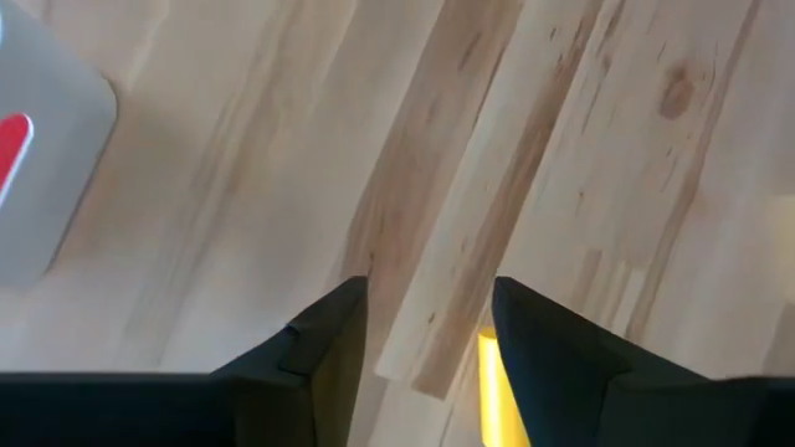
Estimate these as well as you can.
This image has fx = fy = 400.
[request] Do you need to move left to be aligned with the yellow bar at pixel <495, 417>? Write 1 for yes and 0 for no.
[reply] 0
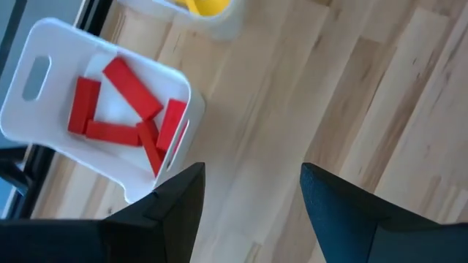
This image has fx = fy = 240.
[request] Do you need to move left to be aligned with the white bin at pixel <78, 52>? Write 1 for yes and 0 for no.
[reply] 1
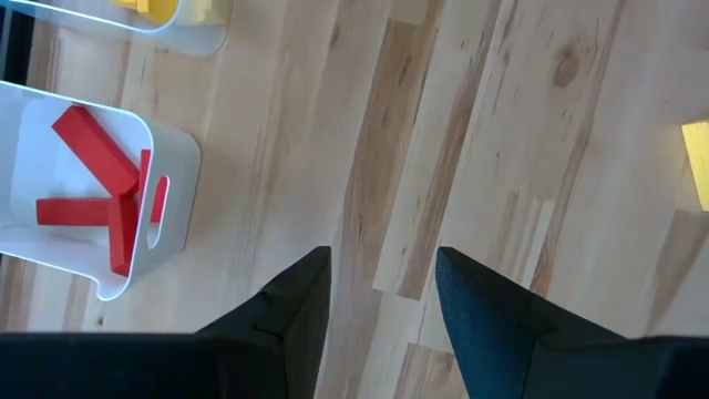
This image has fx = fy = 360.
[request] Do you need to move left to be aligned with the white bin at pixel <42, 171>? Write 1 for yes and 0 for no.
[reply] 1
